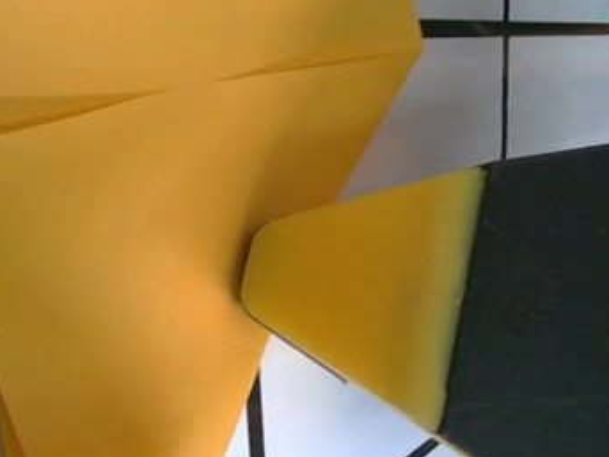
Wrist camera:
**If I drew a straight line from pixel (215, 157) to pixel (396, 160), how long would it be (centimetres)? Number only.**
5.4

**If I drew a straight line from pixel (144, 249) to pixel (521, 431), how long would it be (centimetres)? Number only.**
5.6

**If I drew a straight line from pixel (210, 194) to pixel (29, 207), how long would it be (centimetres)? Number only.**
3.1

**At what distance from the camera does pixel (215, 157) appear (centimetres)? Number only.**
11.0

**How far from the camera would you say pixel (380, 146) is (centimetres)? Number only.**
14.7

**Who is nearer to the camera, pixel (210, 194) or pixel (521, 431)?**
pixel (521, 431)

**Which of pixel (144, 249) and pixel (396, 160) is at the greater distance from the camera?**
pixel (396, 160)

